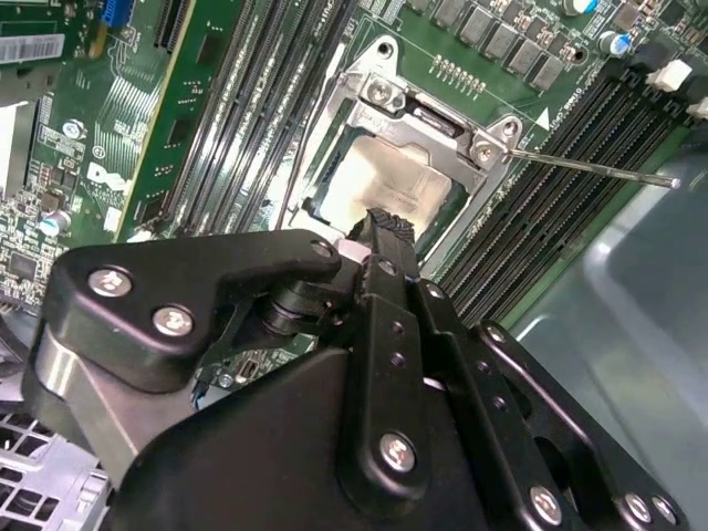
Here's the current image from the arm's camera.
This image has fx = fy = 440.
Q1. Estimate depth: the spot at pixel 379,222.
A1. 15.4 cm.

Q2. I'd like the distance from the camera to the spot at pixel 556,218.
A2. Around 18.5 cm.

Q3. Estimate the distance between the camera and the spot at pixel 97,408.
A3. Roughly 6.3 cm from the viewpoint.

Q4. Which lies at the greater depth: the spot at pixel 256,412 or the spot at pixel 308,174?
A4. the spot at pixel 308,174

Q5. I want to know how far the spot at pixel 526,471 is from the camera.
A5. Looks like 7.1 cm.

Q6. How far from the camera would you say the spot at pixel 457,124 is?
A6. Looks like 16.5 cm.

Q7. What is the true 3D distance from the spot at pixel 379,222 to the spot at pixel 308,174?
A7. That's roughly 4.2 cm.

